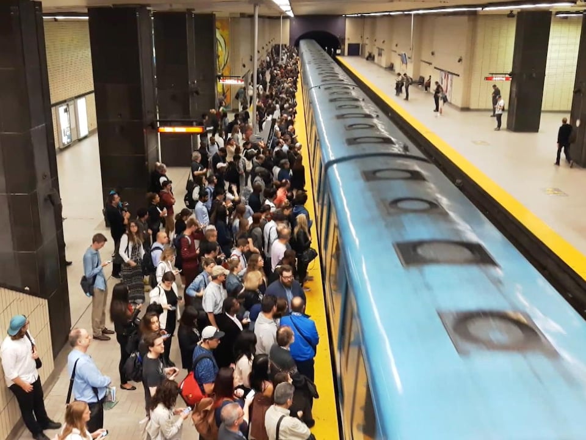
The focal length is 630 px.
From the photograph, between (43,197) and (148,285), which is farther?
(148,285)

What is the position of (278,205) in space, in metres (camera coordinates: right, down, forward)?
(-0.23, -0.22, 9.81)

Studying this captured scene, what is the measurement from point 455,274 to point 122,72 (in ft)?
32.1

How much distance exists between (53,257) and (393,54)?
148 ft

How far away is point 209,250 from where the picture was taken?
761 cm

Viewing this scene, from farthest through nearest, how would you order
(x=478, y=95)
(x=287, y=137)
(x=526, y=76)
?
1. (x=478, y=95)
2. (x=526, y=76)
3. (x=287, y=137)

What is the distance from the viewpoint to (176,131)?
43.9ft

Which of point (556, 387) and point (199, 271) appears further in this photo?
point (199, 271)

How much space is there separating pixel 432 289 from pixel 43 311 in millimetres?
5041

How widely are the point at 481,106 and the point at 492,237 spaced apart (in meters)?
26.0

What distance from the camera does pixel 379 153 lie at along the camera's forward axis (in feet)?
28.3

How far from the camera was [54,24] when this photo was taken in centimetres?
2097

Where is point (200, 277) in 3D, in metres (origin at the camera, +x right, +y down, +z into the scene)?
(-1.05, 0.65, 7.12)

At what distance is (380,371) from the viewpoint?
3791 mm

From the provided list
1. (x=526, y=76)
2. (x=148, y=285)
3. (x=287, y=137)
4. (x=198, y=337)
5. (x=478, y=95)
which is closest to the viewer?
(x=198, y=337)

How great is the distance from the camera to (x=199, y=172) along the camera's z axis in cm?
1196

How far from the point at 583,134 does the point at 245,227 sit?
13.4 meters

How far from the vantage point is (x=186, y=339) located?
5895mm

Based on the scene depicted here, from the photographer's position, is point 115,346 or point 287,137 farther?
point 287,137

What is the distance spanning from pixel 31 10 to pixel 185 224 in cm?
330

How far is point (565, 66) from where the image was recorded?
95.3 feet

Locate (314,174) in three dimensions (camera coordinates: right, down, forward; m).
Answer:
(0.47, -1.02, 14.06)

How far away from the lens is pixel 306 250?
861 centimetres
